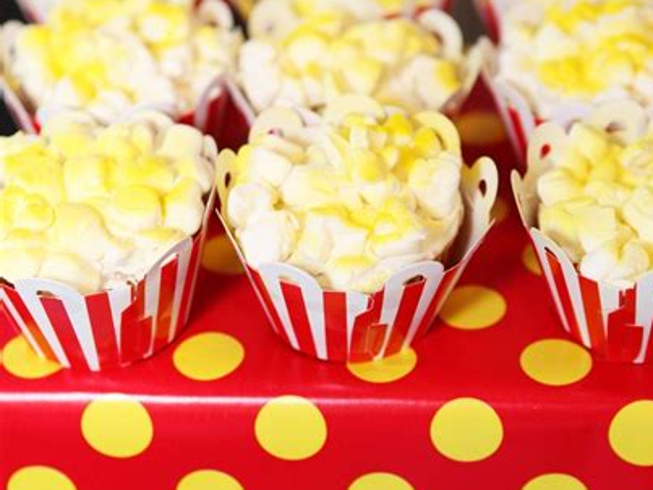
<question>Depth of the striped paper cup at (381, 307) from the viewer, in centimeters? Answer in a sentence.</question>
<answer>Seen from the camera, the striped paper cup at (381, 307) lies at a depth of 64.9 cm.</answer>
<question>Depth of the popcorn-style cupcake at (352, 223) from the viewer, in centimeters? Answer in a sentence.</question>
<answer>Seen from the camera, the popcorn-style cupcake at (352, 223) lies at a depth of 65.3 cm.</answer>
<question>Depth of the spot at pixel (110, 21) from the viewer, in centimeters? Answer in a sentence.</question>
<answer>Seen from the camera, the spot at pixel (110, 21) lies at a depth of 75.6 cm.</answer>
<question>Depth of the spot at pixel (496, 57) from the viewer, in centimeters? Answer in a sentence.</question>
<answer>Seen from the camera, the spot at pixel (496, 57) lies at a depth of 75.6 cm.</answer>
<question>Depth of the spot at pixel (12, 349) from the viewer, in centimeters? Answer in a sentence.</question>
<answer>Seen from the camera, the spot at pixel (12, 349) lies at a depth of 67.7 cm.</answer>
